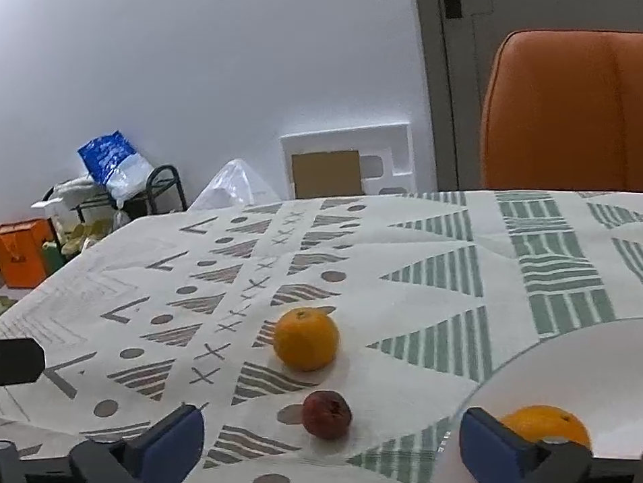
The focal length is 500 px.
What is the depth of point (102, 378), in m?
0.309
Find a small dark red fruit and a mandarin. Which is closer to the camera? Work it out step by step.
Small dark red fruit: pixel (326, 413), depth ~ 23.7 cm
Mandarin: pixel (305, 337), depth ~ 28.2 cm
Depths: 23.7 < 28.2
Closer to the camera: small dark red fruit
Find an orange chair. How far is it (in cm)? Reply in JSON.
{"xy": [627, 116], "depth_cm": 62.7}
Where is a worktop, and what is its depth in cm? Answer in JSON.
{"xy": [451, 265], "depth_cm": 36.2}
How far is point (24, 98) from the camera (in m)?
1.880
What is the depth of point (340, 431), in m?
0.239
